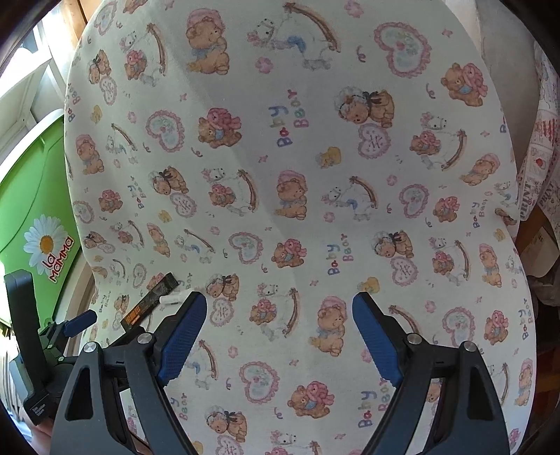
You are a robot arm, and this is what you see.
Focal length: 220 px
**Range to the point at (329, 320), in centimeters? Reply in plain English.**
The point at (329, 320) lies at roughly 15.6 centimeters from the camera.

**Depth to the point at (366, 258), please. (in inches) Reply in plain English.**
Along the camera's viewing axis, the point at (366, 258) is 7.0 inches out.

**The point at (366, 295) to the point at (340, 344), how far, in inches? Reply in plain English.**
The direct distance between the point at (366, 295) and the point at (340, 344) works out to 2.5 inches.

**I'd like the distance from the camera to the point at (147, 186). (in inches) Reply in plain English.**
From the viewpoint of this photo, the point at (147, 186) is 6.7 inches away.

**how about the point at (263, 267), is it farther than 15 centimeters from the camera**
Yep

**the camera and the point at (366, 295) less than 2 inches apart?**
Nope

